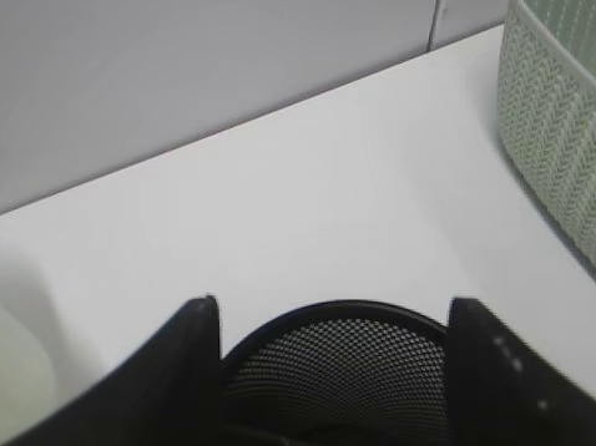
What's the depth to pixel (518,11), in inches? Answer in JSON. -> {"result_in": 10.0}
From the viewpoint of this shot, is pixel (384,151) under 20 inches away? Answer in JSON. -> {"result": true}
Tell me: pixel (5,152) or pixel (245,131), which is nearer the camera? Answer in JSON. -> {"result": "pixel (5,152)"}
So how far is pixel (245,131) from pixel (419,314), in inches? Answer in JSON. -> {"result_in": 7.7}
